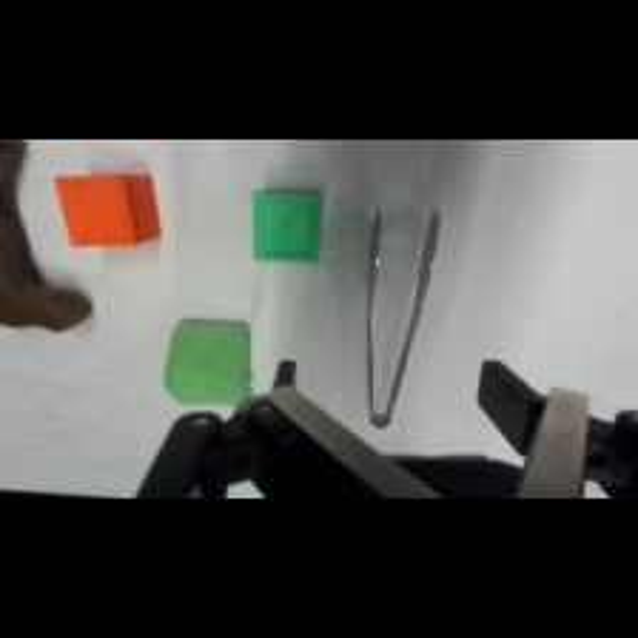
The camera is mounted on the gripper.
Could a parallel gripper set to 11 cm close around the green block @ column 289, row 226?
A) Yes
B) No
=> A) Yes
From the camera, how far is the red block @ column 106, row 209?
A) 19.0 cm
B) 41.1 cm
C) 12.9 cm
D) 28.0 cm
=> D) 28.0 cm
